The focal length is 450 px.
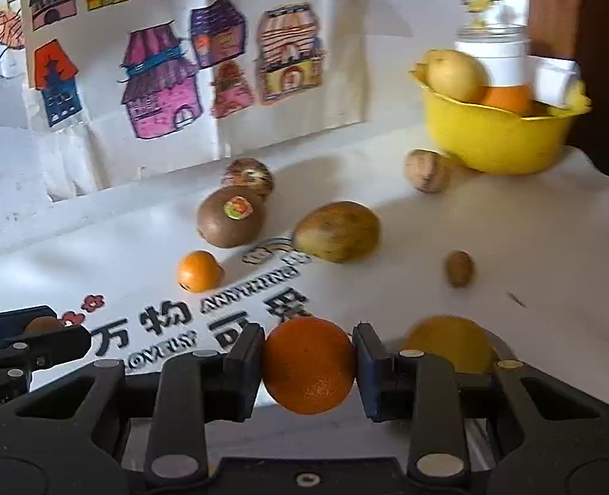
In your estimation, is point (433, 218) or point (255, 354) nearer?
point (255, 354)

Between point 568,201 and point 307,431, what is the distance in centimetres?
37.4

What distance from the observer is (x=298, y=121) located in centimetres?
50.3

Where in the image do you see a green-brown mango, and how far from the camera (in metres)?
[337, 232], 0.363 metres

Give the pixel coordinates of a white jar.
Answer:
(491, 52)

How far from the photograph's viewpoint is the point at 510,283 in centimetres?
36.0

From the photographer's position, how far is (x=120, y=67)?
37.7 cm

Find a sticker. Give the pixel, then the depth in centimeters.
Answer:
(233, 211), 38.5 centimeters

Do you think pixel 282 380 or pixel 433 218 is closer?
pixel 282 380

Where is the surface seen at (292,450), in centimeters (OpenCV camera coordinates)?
(-0.8, 12.7, 26.3)

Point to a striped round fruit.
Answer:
(247, 174)

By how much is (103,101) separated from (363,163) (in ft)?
0.969

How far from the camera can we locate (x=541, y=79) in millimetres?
445

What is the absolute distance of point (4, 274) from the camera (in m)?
0.385

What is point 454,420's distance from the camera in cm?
6.9

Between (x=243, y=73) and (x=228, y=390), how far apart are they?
40.4cm

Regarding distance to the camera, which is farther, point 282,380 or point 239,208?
point 239,208

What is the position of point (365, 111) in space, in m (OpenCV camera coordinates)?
(0.077, -0.170, 0.548)

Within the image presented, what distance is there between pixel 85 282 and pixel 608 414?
16.13 inches

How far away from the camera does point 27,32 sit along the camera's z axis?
0.303 metres

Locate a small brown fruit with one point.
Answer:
(459,268)

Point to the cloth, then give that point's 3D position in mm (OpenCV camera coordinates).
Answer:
(576, 246), at (266, 1, 386)

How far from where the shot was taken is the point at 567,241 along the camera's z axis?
393 mm
